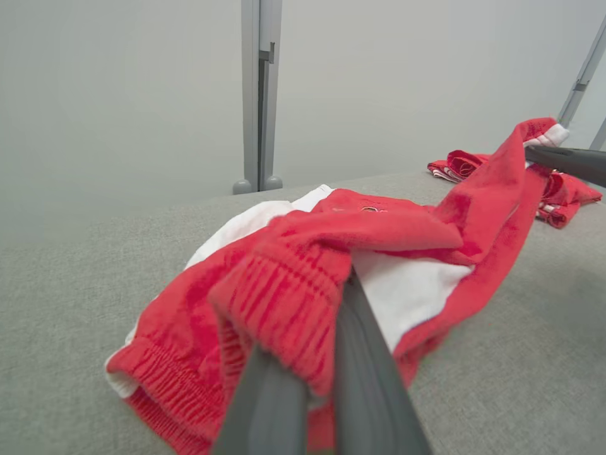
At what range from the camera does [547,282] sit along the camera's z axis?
9.92 inches

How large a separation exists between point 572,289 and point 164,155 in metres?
0.61

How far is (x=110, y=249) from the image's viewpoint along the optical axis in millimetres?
264

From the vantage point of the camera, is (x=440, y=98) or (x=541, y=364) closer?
(x=541, y=364)

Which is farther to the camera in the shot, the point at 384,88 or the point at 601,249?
the point at 384,88

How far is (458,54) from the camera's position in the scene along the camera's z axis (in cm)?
69.7

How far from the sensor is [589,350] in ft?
0.65

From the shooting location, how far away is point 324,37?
563mm

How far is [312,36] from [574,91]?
39.69 inches

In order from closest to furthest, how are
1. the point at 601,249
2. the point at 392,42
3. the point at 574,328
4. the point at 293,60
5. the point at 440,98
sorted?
1. the point at 574,328
2. the point at 601,249
3. the point at 293,60
4. the point at 392,42
5. the point at 440,98

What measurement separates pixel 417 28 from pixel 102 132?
0.64 meters

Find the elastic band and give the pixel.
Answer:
(290, 297)

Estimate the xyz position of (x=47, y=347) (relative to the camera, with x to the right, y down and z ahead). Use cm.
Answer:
(-14.5, 6.8, 18.3)

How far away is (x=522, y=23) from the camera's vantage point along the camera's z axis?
71.8cm

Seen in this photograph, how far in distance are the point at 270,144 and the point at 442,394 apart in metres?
0.56

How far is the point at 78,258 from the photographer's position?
252 mm

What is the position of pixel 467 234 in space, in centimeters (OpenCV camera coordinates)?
(8.9, 0.4, 16.2)

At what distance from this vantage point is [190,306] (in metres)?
0.16
